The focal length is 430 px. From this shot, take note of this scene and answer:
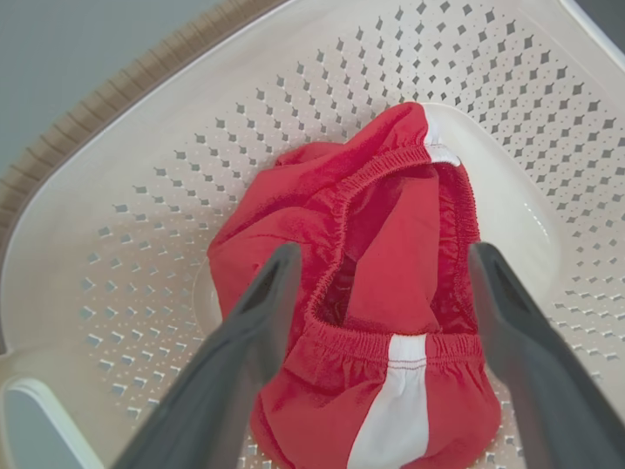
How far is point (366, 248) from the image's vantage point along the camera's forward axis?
24.2 centimetres

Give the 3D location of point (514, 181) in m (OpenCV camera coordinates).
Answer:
(0.148, -0.039, 0.288)

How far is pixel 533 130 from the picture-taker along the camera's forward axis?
257 mm

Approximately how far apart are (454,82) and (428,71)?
0.067 feet

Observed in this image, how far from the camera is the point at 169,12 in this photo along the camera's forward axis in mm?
362

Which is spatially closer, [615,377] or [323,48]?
[615,377]

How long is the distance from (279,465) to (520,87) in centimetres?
25.7

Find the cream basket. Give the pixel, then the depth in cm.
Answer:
[609, 135], 20.9 cm

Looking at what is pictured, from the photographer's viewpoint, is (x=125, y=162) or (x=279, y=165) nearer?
(x=125, y=162)

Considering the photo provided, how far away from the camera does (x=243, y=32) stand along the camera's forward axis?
7.91 inches

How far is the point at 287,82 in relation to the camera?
241mm

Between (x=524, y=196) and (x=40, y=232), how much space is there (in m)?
0.283

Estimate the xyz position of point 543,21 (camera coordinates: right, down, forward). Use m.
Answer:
(0.122, -0.114, 0.204)

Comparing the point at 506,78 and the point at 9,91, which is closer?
the point at 506,78

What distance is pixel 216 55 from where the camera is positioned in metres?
0.201

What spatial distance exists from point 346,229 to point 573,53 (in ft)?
0.514

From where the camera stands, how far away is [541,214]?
0.909 ft

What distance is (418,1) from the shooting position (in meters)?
0.228
